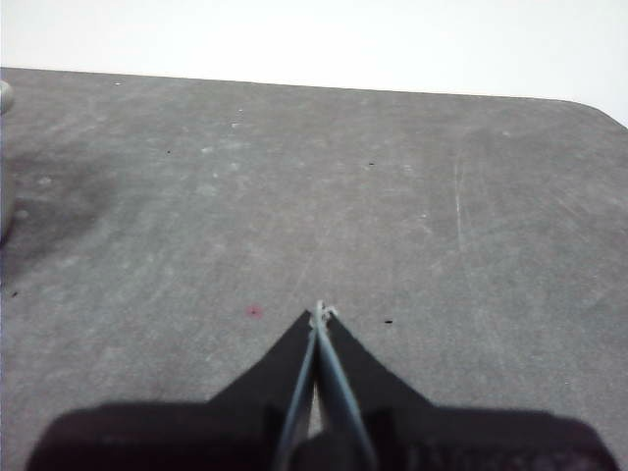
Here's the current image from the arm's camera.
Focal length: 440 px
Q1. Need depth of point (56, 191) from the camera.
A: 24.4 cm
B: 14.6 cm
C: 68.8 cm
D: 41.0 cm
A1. D

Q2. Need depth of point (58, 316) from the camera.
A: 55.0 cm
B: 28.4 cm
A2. B

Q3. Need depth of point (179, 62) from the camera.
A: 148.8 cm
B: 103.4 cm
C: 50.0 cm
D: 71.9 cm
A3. D

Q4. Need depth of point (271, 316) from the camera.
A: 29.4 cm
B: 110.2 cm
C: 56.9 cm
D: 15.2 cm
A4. A

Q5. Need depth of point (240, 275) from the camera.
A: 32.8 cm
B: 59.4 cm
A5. A

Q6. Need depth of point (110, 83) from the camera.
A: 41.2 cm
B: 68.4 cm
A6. B

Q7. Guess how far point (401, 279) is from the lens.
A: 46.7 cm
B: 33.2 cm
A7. B

